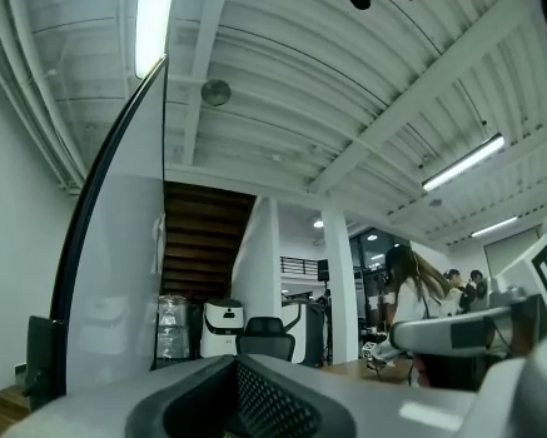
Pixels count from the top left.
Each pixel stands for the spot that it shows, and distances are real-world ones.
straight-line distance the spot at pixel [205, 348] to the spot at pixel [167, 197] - 2.09 m
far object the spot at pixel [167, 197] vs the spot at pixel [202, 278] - the spot at pixel [202, 278]
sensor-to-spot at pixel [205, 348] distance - 1.92 m
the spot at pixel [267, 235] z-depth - 2.42 m
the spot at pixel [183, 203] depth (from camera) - 2.41 m
